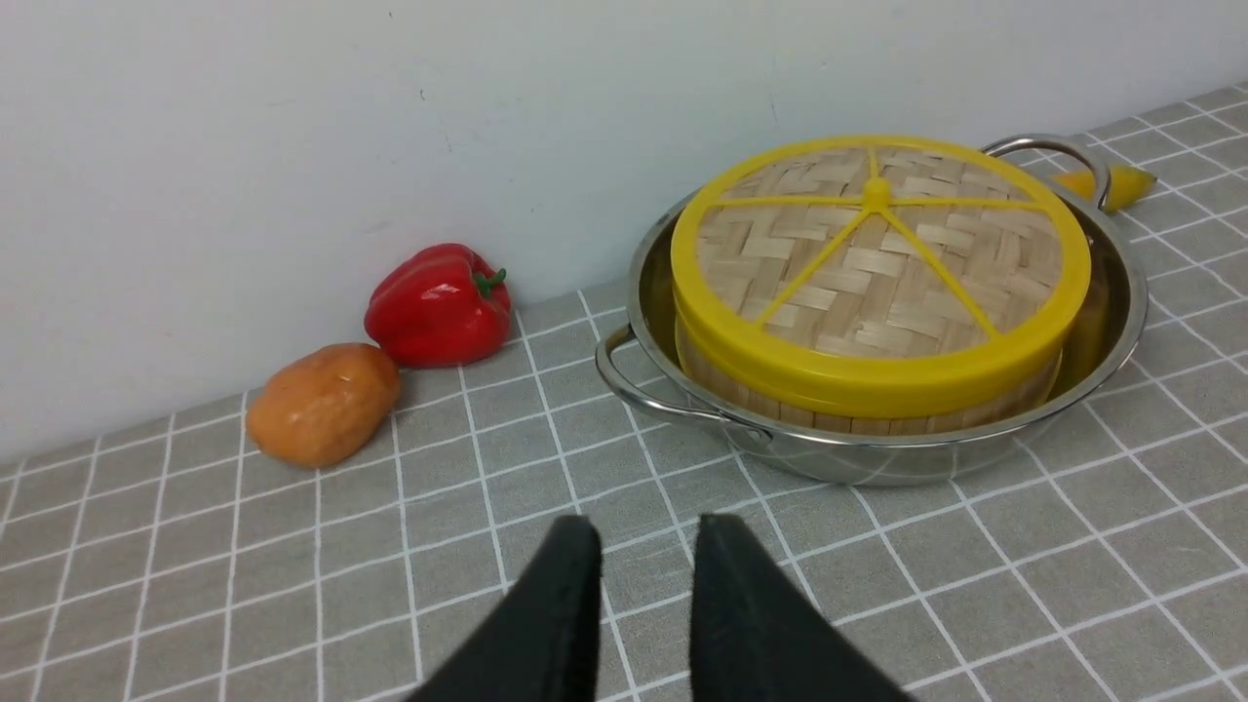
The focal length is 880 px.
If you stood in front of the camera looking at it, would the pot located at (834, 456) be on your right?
no

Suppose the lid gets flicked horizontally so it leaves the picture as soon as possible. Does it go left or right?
right

